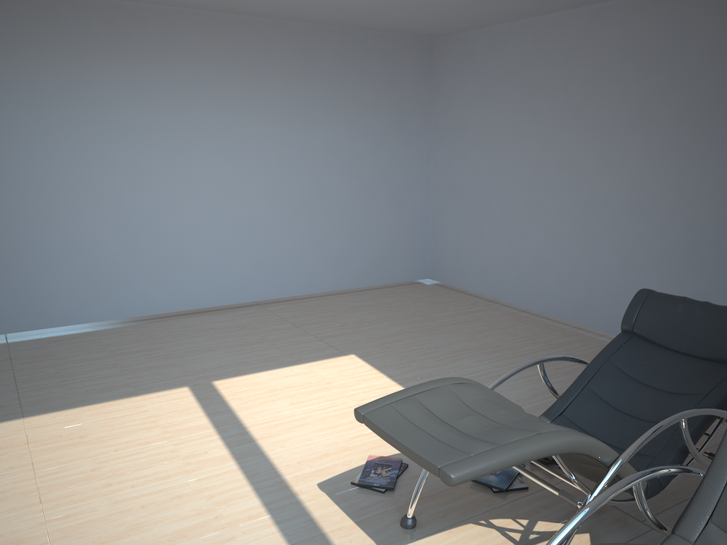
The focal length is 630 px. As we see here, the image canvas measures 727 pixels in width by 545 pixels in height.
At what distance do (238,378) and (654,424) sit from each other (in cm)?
290

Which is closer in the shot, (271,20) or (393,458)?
(393,458)

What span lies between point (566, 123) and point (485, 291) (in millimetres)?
2074

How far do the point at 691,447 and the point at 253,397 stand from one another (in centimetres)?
274

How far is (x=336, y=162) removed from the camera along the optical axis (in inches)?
276

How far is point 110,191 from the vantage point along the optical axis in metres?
5.81

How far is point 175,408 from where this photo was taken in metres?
4.16

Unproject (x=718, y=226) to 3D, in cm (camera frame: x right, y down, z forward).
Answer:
(271, -35, 481)

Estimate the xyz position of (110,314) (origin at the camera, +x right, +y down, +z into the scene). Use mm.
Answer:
(-2414, 396, 6005)

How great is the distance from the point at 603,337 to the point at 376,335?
2.08 meters

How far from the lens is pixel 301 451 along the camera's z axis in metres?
3.59

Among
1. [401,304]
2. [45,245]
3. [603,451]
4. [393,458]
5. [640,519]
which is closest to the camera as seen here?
[603,451]

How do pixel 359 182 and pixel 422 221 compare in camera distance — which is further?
pixel 422 221

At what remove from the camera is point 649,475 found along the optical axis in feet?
6.87

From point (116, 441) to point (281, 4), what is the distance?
3997mm

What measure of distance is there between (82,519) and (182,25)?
4.57 m

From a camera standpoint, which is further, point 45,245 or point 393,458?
point 45,245

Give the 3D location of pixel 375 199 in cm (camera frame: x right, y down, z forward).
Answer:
(15, -85, 736)

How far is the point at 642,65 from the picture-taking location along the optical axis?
5.21 metres

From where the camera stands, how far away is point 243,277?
6658 millimetres

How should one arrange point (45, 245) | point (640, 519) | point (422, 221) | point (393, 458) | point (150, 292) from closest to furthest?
point (640, 519) < point (393, 458) < point (45, 245) < point (150, 292) < point (422, 221)

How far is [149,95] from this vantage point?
5.84m

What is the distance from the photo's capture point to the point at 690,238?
5007 millimetres
